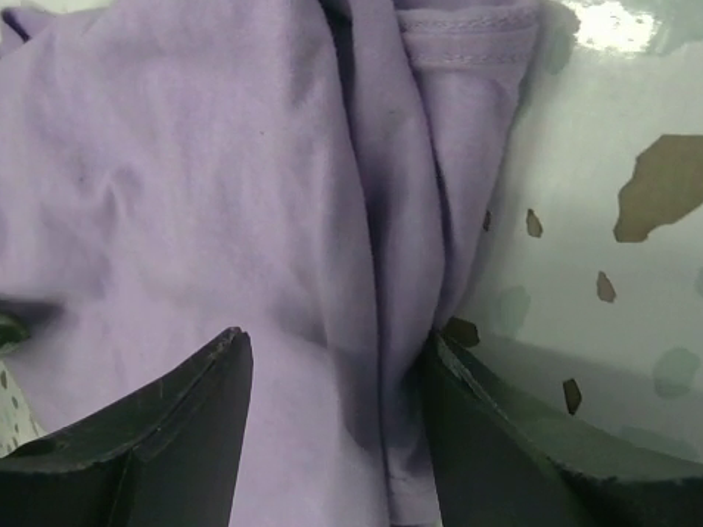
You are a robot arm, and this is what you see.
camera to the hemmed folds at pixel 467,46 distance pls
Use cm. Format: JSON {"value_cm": 11.6}
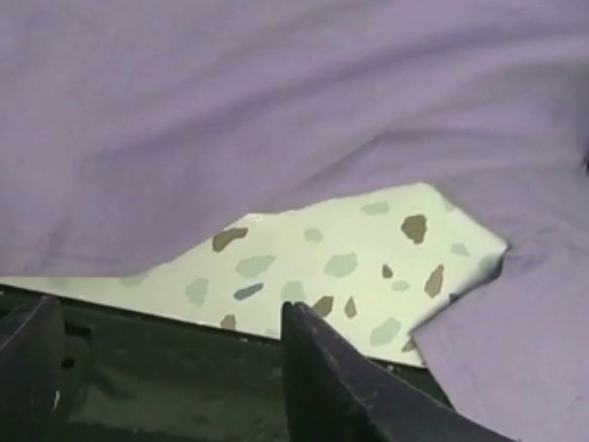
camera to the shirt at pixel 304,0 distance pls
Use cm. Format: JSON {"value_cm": 30.5}
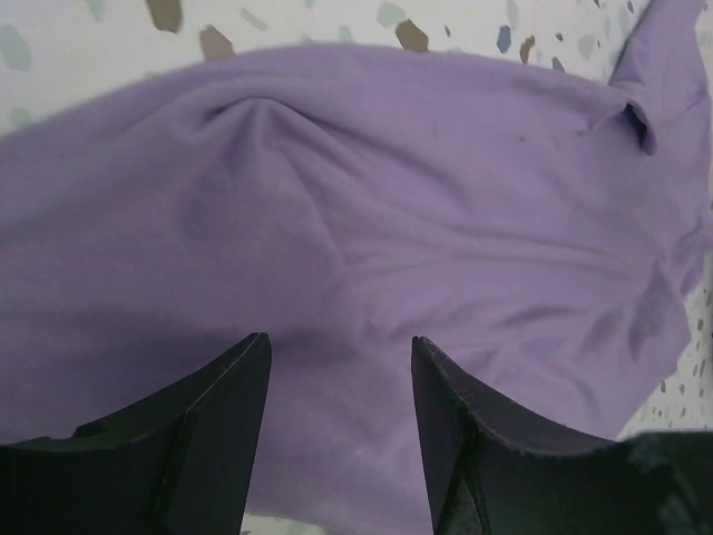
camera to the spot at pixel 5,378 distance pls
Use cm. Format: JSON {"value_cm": 13.1}
